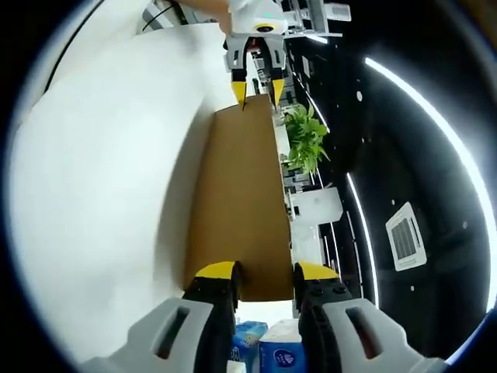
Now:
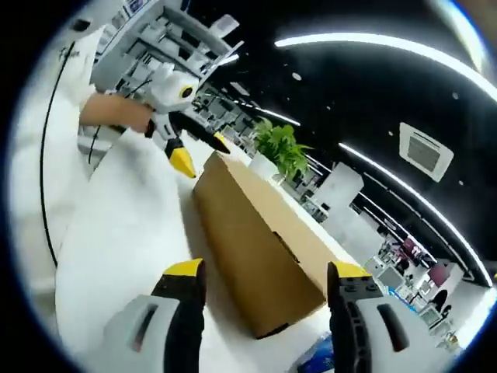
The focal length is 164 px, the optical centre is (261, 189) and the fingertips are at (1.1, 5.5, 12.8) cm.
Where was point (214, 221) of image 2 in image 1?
[217, 154]
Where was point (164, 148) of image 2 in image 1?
[230, 71]
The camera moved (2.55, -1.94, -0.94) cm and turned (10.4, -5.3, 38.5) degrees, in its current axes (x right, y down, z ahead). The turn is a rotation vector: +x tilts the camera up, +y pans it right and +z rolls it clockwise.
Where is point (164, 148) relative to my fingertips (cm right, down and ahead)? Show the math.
Match in image 1: (230, 71)
Lens distortion: too large to triangulate
Depth by eye ≈ 20.3 cm
Right of the camera ≈ -14.1 cm
Down from the camera ≈ -5.9 cm
Offset = (right, down, depth) − fingertips = (-14.1, -5.9, 20.3) − (1.1, 5.5, 12.8) = (-15.2, -11.4, 7.5) cm
Would the fingertips close on that exact spot? no
